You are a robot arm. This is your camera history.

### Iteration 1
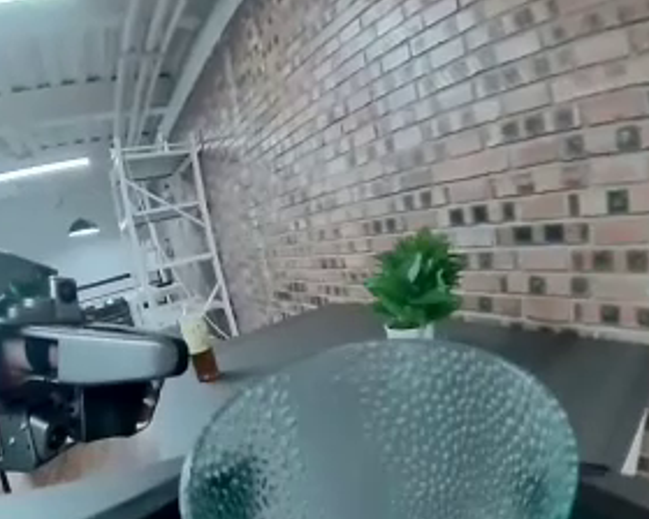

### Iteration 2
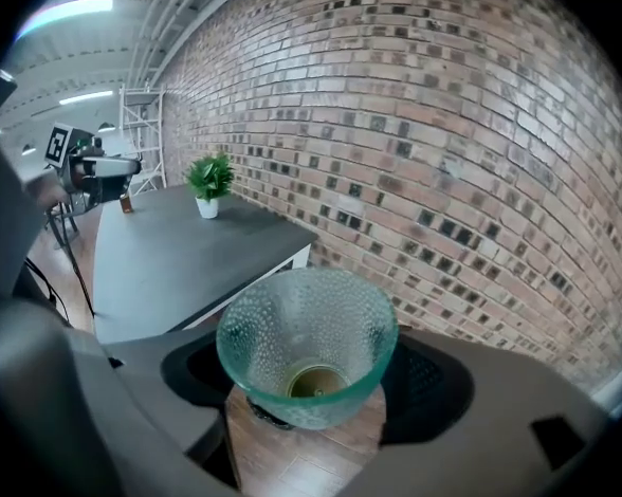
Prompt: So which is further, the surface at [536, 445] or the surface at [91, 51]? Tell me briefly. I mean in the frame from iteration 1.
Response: The surface at [91, 51] is the more distant one.

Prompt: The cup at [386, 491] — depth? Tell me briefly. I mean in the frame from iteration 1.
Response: It's roughly 0.099 m from the lens.

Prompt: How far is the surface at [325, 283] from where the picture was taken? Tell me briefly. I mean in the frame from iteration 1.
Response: The surface at [325, 283] sits about 1.508 m away.

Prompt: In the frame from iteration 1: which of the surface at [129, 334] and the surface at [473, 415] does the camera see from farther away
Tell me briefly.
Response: The surface at [129, 334] is the farther one.

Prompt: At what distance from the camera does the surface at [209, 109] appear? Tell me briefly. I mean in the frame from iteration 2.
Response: Roughly 0.776 m.

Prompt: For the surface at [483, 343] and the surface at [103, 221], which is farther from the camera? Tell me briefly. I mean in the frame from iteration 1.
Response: The farther one is the surface at [103, 221].

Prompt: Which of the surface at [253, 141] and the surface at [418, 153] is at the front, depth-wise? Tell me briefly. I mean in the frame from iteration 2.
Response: Pretty sure it's the surface at [418, 153].

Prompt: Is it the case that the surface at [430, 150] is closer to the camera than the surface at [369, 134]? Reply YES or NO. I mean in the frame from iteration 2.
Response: YES

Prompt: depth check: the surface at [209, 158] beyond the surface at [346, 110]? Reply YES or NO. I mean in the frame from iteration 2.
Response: YES

